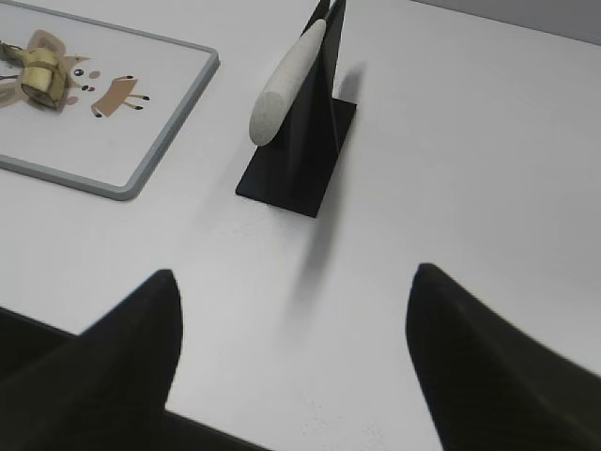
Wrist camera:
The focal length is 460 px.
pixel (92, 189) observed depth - 416 mm
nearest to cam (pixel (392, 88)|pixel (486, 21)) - pixel (392, 88)
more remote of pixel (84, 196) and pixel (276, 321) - pixel (84, 196)
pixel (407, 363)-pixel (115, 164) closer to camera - pixel (407, 363)
